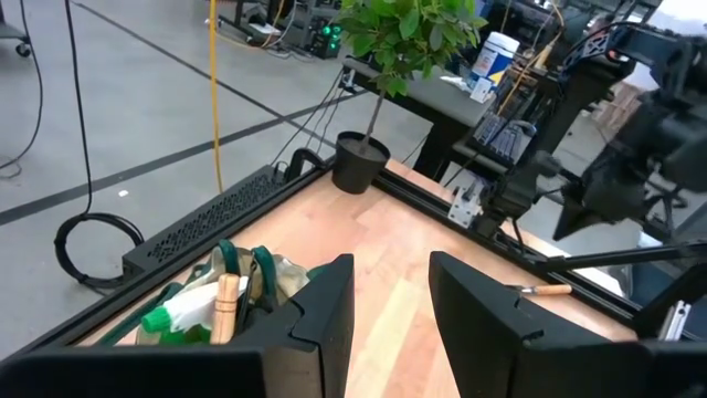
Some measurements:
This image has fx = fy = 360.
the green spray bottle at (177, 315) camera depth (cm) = 26.0
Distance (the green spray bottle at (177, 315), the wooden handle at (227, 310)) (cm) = 3.5
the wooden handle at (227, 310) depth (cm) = 27.6
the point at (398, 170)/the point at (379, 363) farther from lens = point at (398, 170)
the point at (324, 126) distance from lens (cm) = 308.2
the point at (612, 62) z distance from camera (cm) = 56.4
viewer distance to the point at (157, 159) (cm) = 199.8
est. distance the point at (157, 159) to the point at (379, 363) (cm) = 196.8
